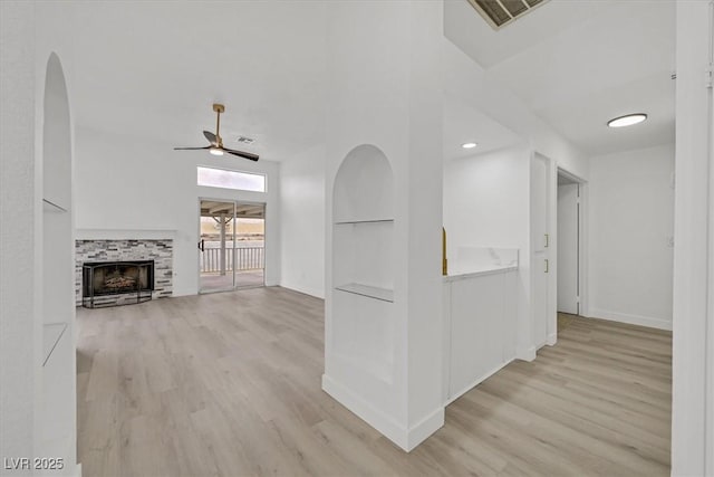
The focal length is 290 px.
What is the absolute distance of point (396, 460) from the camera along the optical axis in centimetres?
155

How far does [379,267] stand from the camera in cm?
213

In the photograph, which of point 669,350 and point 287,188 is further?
point 287,188

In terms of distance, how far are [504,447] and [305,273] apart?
5.02m

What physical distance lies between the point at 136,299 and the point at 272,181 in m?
3.70

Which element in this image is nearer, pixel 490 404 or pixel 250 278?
pixel 490 404

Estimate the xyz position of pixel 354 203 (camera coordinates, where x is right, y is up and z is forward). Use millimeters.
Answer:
(-21, 265, 2230)

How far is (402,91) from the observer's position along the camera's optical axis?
65.9 inches

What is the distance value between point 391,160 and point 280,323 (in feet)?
10.2

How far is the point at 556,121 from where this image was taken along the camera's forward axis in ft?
11.0

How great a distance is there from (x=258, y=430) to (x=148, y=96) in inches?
166

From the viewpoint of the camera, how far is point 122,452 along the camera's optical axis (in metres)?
1.61

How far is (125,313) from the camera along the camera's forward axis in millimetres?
4637

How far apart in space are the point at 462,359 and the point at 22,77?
2653mm

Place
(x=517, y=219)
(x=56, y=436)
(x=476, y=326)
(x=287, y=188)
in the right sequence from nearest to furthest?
(x=56, y=436), (x=476, y=326), (x=517, y=219), (x=287, y=188)

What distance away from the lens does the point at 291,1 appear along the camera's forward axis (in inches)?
90.4

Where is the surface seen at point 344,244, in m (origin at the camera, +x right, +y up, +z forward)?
(-0.10, -0.04, 2.22)

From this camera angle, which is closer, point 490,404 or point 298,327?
point 490,404

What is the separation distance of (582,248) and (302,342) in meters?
4.70

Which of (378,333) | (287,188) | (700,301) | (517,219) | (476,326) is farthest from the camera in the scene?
(287,188)

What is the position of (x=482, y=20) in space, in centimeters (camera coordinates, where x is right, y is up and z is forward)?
(88, 153, 204)

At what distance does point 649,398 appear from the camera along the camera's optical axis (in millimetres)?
2254

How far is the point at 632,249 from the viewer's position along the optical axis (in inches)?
175
